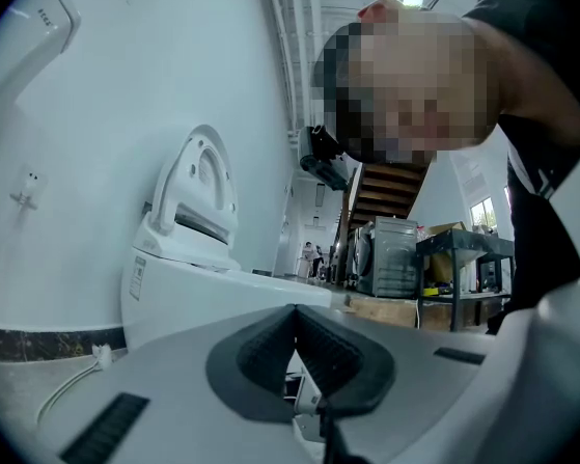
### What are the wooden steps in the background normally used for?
Walking between floors

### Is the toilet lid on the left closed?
No, it's raised

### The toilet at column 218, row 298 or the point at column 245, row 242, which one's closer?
The toilet at column 218, row 298

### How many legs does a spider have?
Eight

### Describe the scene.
A wide-angle view shows a white toilet with its lid up beside a pale wall, with a dark gripper in the foreground. A person with a blurred-out face leans in from the upper right. Behind them are a wooden staircase, a dark workbench and a few people far away.

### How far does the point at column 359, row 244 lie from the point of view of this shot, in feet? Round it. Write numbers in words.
Six feet

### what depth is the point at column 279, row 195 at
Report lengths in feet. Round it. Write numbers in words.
Eight feet

